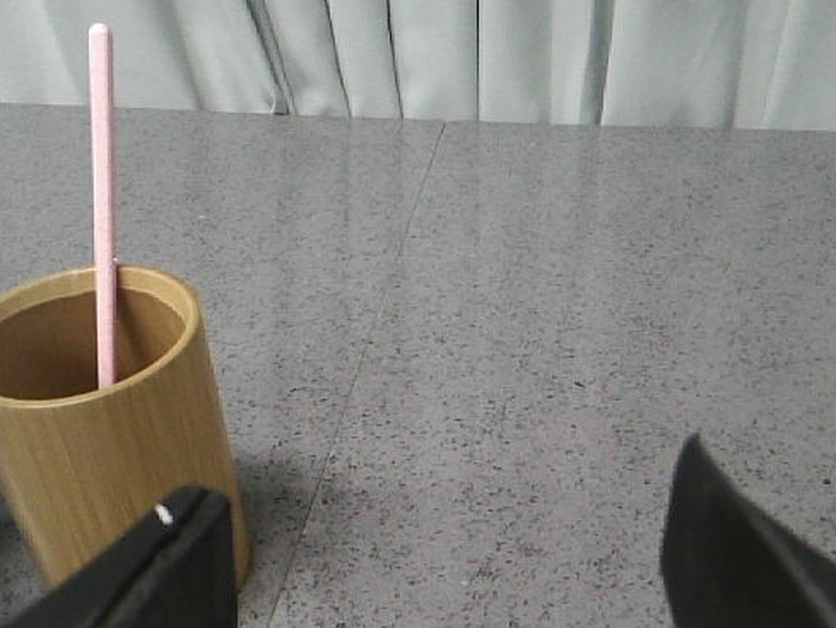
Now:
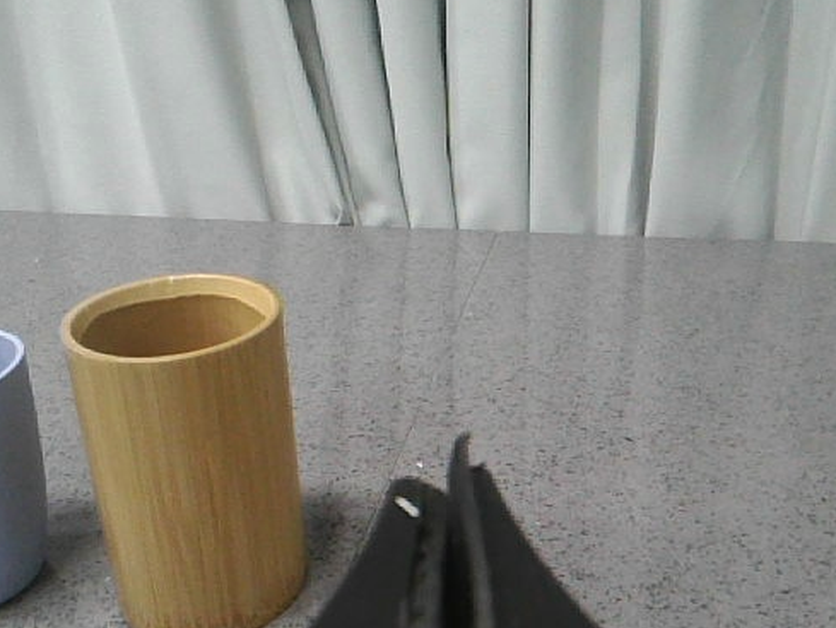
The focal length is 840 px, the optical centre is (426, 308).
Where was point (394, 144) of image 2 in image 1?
[329, 25]
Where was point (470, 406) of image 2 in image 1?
[418, 348]
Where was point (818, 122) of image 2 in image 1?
[787, 2]
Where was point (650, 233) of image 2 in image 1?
[606, 121]
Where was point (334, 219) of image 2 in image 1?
[267, 107]
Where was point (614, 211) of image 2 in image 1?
[569, 96]
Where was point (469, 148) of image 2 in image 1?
[412, 29]
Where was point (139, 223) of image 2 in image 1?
[53, 114]
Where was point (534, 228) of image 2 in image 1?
[484, 116]
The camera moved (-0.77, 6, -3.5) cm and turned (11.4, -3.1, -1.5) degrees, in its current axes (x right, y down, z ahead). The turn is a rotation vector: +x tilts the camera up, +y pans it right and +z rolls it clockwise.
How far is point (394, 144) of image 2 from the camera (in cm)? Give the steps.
Match in image 1: (329, 25)
Lens distortion: small
Corrected for the turn = (329, 25) rotated by (-11.4, 3.1, 1.5) degrees = (383, 201)
Disparity in y = 201 - 144 = 57 px
Pixels from centre = 201 - 308 = -107 px
Depth = (focal length × move down - pixels from centre × move ahead) / disparity = (840 × 6 - (-107) × (-3.5)) / 57 = (5040 - 374.5) / 57 = 4665.5 / 57 = 81.9 cm
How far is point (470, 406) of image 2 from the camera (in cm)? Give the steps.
Match in image 1: (418, 348)
Lens distortion: small
Corrected for the turn = (418, 348) rotated by (-11.4, 3.1, 1.5) degrees = (461, 520)
Disparity in y = 520 - 406 = 114 px
Pixels from centre = 520 - 308 = 212 px
Depth = (focal length × move down - pixels from centre × move ahead) / disparity = (840 × 6 - 212 × (-3.5)) / 114 = (5040 - (-742)) / 114 = 5782 / 114 = 50.7 cm
